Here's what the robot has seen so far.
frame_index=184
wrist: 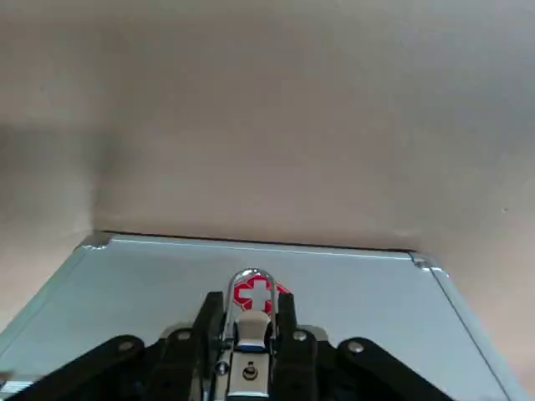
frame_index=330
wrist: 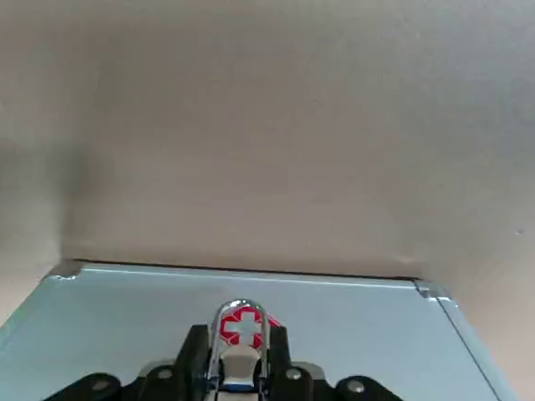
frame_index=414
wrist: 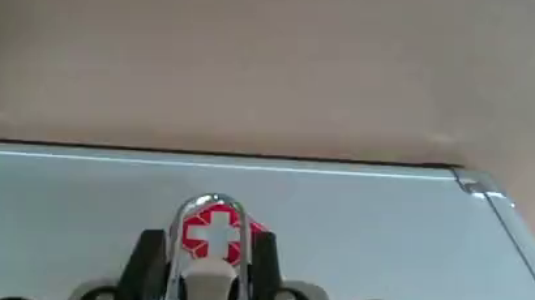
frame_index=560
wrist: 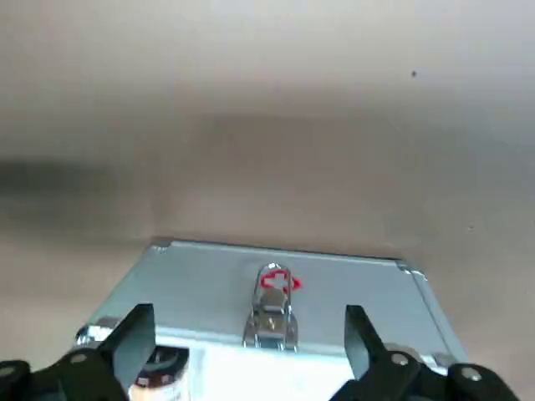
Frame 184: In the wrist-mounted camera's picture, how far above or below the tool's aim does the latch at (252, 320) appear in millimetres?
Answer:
down 3 mm
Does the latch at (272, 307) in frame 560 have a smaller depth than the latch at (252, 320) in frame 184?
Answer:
no
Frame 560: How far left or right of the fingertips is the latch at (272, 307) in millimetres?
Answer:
right 10 mm
